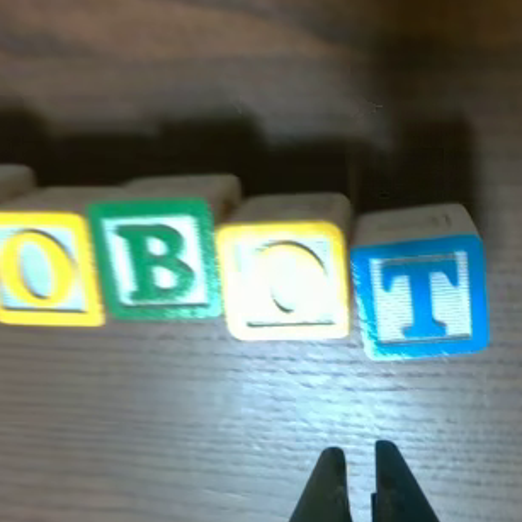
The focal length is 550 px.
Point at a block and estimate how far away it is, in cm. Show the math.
Pixel: (415, 252)
Edges: (356, 289), (484, 275)
Span in pixels = √((484 - 356)² + (289 - 275)²) = 129 px
Physical span ≈ 3.0 cm
Depth = focal length · physical span / span in pixels = 550 · 3.0 / 129 = 12.8 cm
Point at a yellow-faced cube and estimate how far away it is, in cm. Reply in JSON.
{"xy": [34, 250], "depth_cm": 13.3}
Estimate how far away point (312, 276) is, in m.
0.13
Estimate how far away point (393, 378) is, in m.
0.17
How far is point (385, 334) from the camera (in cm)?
13.4
